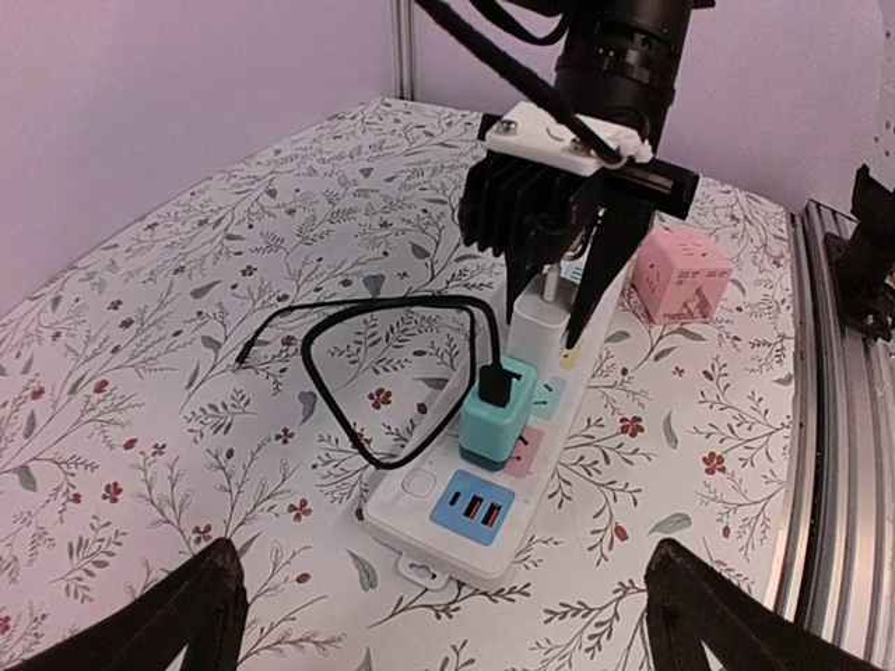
[request] With y measured upward from the image's bottom edge, which of the power strip or the plug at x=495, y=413 comes first when sorting by y ascending?
[reply] the power strip
[request] Measuring distance in pixels from the image's bottom edge, which of the power strip or the plug is farther?
[reply] the plug
